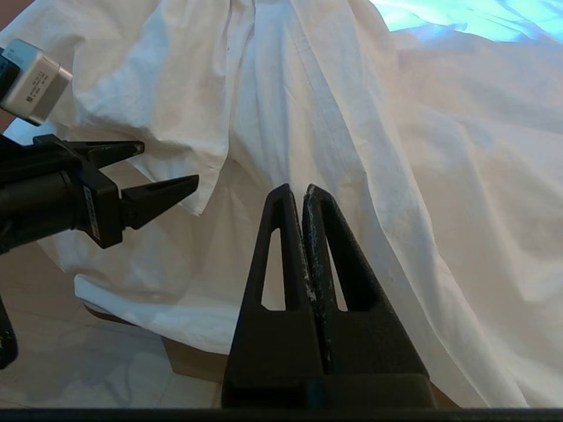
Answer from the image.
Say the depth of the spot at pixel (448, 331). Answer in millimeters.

Close to 264 mm.

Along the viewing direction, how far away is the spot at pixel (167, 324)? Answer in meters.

0.509 m from the camera.

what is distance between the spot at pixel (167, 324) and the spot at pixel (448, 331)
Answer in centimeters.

Estimated: 37.3 cm.

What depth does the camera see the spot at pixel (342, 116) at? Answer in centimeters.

Depth: 28.2 cm.

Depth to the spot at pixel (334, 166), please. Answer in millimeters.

Roughly 283 mm from the viewpoint.

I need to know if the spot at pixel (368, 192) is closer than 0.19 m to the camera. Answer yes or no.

no

